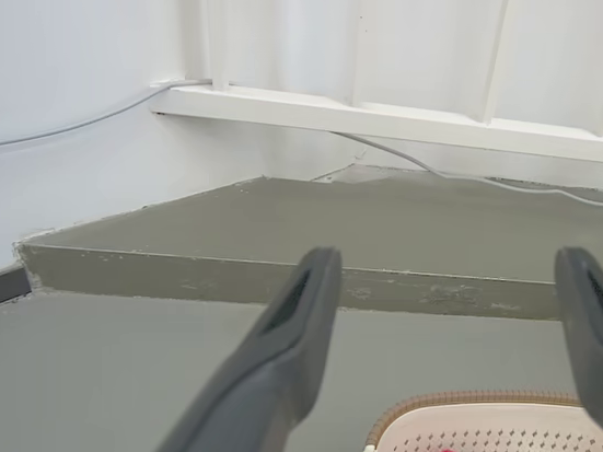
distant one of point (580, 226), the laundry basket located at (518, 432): point (580, 226)
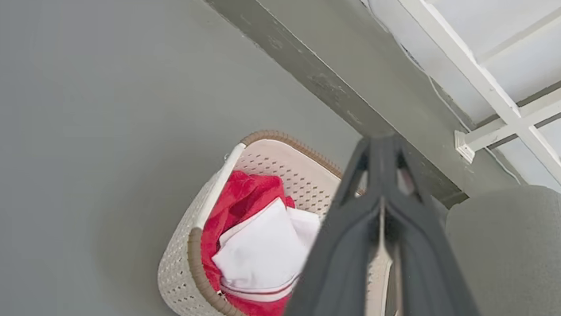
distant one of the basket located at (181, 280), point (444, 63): point (444, 63)
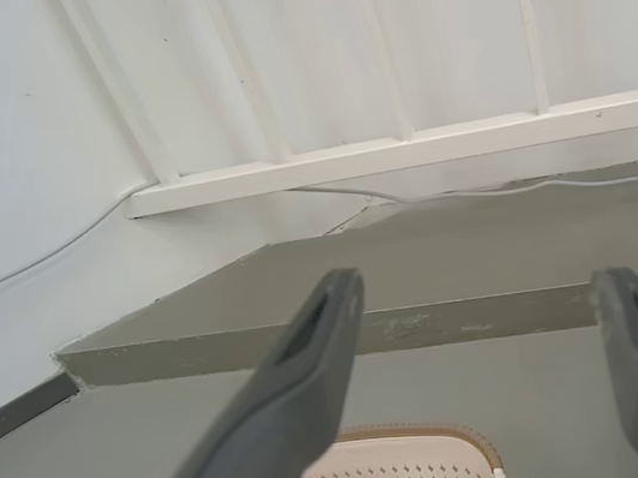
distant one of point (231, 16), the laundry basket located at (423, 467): point (231, 16)
